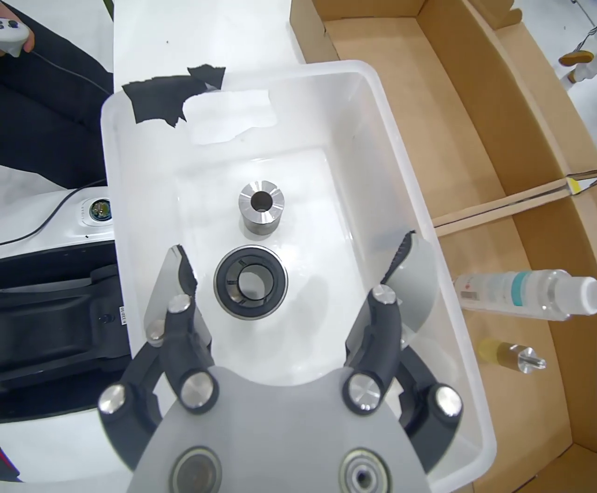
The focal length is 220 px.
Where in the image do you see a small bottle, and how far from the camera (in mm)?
[521, 294], 164 mm

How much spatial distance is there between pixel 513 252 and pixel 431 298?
10.67 inches

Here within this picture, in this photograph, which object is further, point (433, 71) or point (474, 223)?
point (433, 71)

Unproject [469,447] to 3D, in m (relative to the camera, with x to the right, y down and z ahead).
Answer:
(0.119, 0.141, 0.131)

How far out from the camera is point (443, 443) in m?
0.06

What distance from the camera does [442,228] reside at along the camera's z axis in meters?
0.18

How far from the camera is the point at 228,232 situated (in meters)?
0.23

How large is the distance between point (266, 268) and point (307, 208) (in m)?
0.10

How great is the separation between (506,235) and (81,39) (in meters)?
1.61

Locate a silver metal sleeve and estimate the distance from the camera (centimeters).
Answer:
(261, 206), 18.8 centimeters

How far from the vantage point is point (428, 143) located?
269mm

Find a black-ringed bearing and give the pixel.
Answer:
[251, 282]

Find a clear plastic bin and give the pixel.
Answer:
(288,71)

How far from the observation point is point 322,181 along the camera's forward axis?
24.8 cm

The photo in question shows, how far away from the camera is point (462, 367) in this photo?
13.2cm

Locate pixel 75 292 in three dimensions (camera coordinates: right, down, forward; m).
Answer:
(-0.484, 0.127, 0.476)

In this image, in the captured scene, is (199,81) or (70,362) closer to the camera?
(199,81)

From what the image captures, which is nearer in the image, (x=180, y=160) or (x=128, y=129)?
(x=128, y=129)

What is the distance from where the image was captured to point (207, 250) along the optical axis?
8.72 inches

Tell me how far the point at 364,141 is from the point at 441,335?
158 mm

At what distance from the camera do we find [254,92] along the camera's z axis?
6.43 inches
